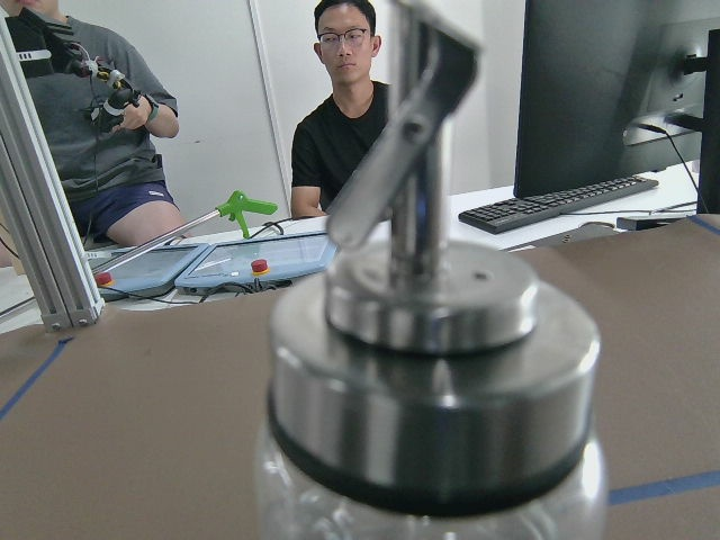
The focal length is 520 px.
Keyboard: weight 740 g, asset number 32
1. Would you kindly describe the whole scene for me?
A clear container with a shiny metal lid and an upright metal fitting stands close to the camera. Behind it, a person in glasses and a black T-shirt sits near a desk with a black keyboard and a dark monitor, while another person in a grey top and dark blue shorts holds a device on the left. Light blue framed panels, red buttons and a bright green-handled tool are also in view.
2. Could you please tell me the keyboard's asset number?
The keyboard's asset number is 32.
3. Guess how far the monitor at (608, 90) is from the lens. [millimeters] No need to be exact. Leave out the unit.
736
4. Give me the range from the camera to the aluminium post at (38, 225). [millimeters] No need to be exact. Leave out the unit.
591
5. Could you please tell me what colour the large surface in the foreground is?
The large surface in the foreground is brown, with some strips of blue tape on it.
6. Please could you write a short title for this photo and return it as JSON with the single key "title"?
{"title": "Metal-Lidded Container in a Busy Workspace"}
